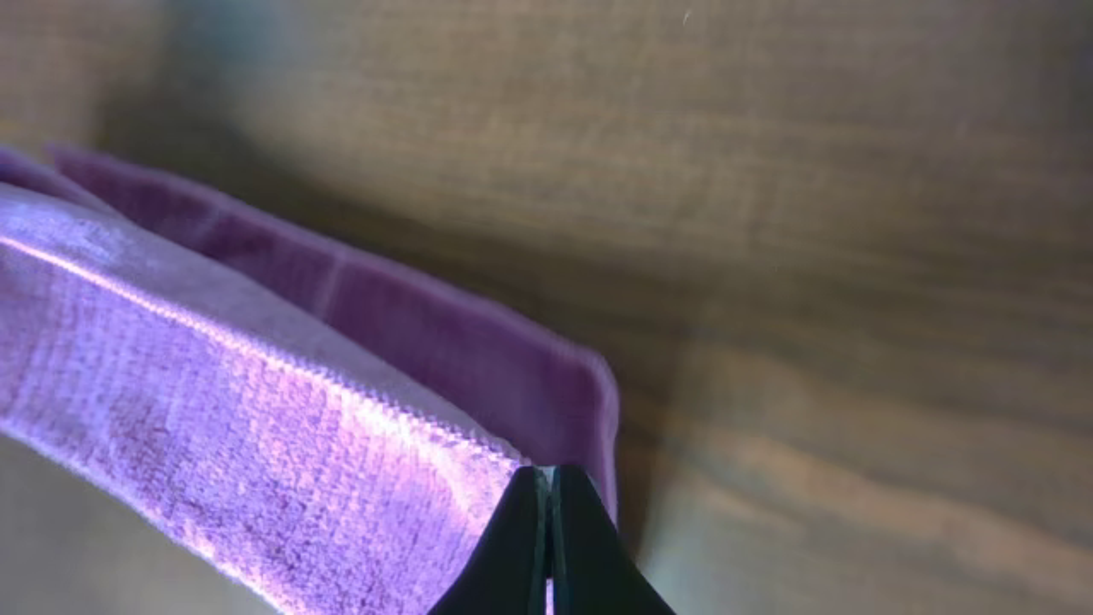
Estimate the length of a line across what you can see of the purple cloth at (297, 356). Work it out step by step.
True span ≈ 13.4 cm
Edge pixels: (215, 564), (342, 245)
Apparent span = √((342 − 215)² + (564 − 245)²) = 343 px
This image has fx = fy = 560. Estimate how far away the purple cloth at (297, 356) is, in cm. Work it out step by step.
Depth = focal length × true span ÷ apparent span = 560 × 13.4 ÷ 343 = 21.9 cm
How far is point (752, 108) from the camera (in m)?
0.18
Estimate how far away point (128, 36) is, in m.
0.28
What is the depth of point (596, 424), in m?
0.18
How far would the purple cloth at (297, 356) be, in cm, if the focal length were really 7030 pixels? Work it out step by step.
Depth = focal length × true span ÷ apparent span = 7030 × 13.4 ÷ 343 = 274.6 cm
